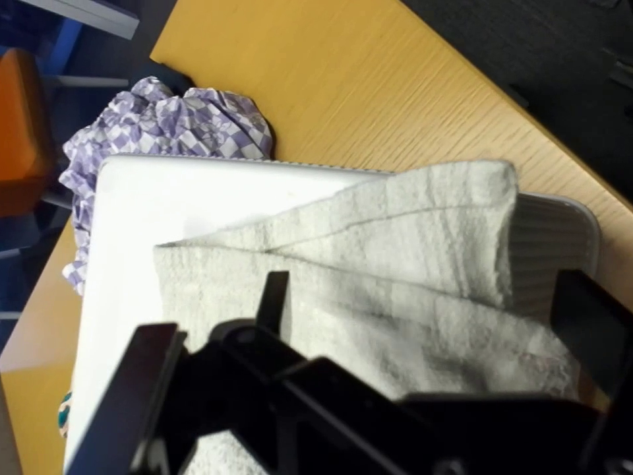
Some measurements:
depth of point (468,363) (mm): 159
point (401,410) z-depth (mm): 83
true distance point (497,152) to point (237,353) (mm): 267
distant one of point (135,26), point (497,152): point (135,26)
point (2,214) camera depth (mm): 1876
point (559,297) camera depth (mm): 156
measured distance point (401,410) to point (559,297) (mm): 98
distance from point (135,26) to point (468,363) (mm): 2304
